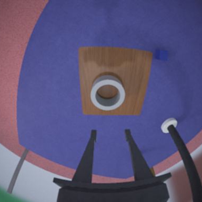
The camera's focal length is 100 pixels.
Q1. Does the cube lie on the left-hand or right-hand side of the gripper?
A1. right

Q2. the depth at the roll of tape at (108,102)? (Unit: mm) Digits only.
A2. 345

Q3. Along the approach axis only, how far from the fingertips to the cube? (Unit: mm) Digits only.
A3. 180

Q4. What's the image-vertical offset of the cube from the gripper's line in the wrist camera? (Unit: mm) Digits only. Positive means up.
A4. 110

